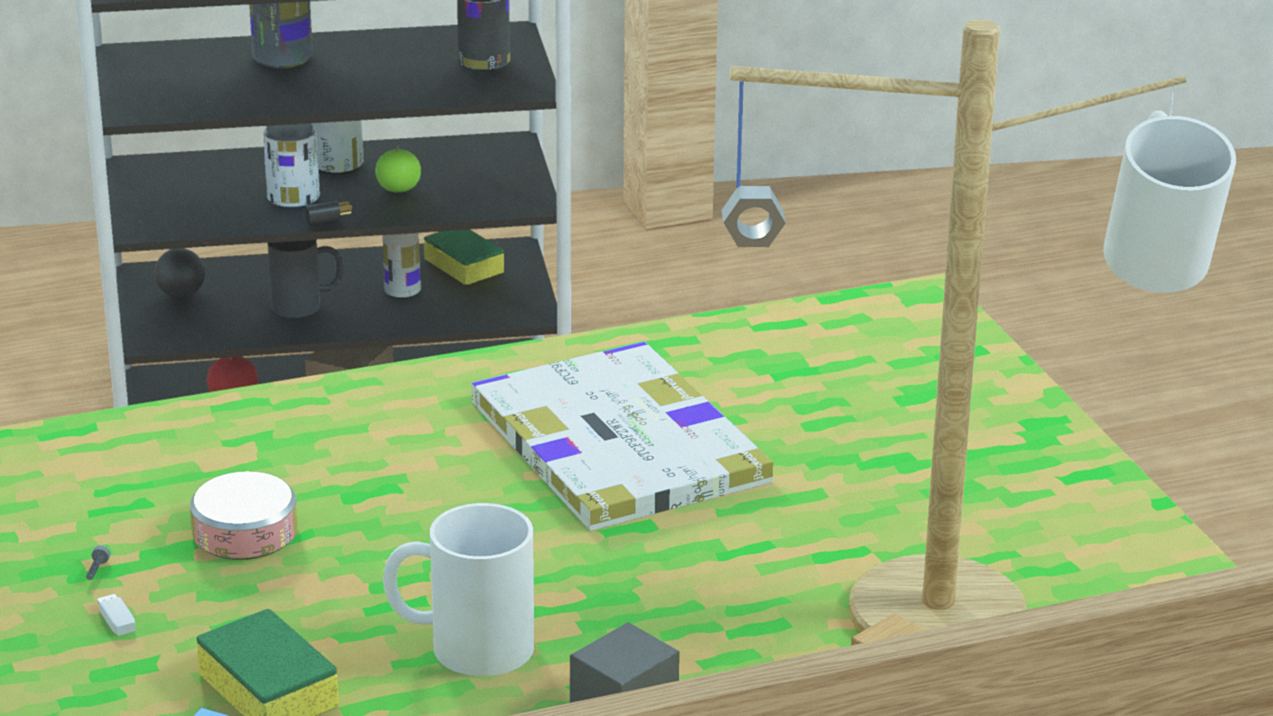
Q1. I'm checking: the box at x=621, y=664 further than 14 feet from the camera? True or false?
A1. False

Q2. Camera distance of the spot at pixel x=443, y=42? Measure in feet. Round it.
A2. 13

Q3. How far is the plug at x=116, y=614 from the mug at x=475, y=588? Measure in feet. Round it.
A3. 1

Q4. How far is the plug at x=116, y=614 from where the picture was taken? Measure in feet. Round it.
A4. 7

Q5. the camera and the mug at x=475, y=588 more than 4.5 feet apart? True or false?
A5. True

